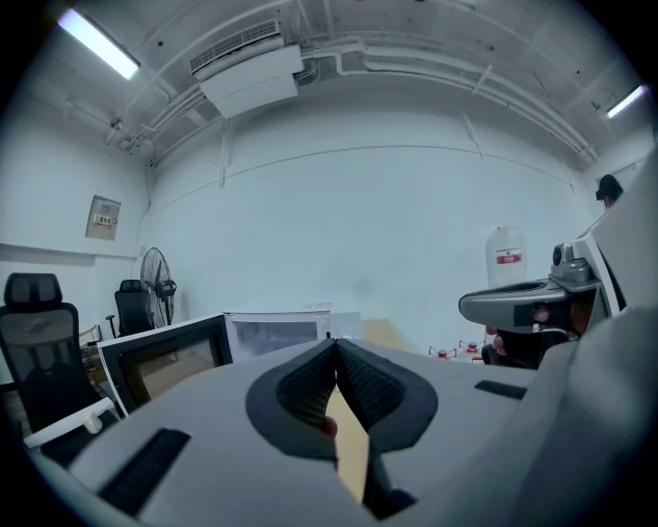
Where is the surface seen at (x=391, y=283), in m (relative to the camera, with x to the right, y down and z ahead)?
(0.434, 0.138, 1.044)

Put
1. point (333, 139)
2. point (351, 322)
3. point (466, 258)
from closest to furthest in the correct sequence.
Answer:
1. point (351, 322)
2. point (466, 258)
3. point (333, 139)

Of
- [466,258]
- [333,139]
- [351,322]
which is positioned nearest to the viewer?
[351,322]

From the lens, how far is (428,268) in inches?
39.91

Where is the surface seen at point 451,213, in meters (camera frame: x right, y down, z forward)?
(0.958, -0.392, 1.011)

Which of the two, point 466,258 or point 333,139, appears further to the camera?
point 333,139

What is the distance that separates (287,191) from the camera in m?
1.187

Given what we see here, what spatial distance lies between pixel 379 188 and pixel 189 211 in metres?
1.915

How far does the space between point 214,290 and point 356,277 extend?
48.71 inches

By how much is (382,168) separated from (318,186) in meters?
0.527

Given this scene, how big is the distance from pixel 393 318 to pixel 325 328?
79.2 cm

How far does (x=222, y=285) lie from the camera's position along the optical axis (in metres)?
1.217

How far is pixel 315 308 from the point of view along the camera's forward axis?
0.436 meters

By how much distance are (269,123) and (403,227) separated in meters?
1.718

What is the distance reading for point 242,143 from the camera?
1.303m

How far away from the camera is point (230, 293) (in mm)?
1202

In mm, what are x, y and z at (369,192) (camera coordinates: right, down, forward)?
(305, -534, 1103)

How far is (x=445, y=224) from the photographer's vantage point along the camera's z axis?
3.328 feet

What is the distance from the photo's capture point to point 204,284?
4.094 ft

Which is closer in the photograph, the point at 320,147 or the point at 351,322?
the point at 351,322

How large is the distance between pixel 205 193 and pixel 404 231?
1923 mm

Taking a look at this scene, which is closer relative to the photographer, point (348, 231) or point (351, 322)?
point (351, 322)

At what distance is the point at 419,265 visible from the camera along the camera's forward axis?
3.363ft
